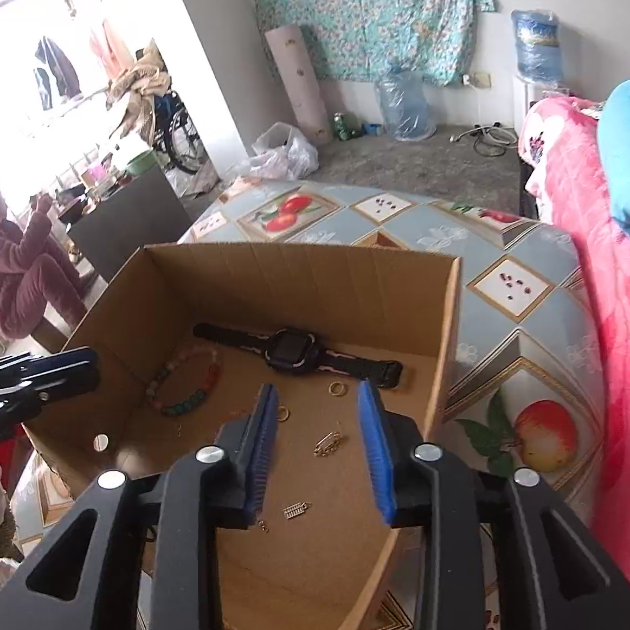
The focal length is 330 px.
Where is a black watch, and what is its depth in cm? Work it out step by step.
Pixel: (296, 352)
Opposite edges: (292, 374), (302, 331)
Apparent size = sqrt((302 - 292)**2 + (374 - 331)**2) = 44 px
True size ~ 4.0 cm
Depth = focal length * true size / apparent size = 330 * 4.0 / 44 = 30.0 cm
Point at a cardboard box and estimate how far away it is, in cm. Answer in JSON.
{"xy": [302, 587], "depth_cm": 17.3}
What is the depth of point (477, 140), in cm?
145.9
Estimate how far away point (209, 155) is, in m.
1.756
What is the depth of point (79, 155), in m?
1.850
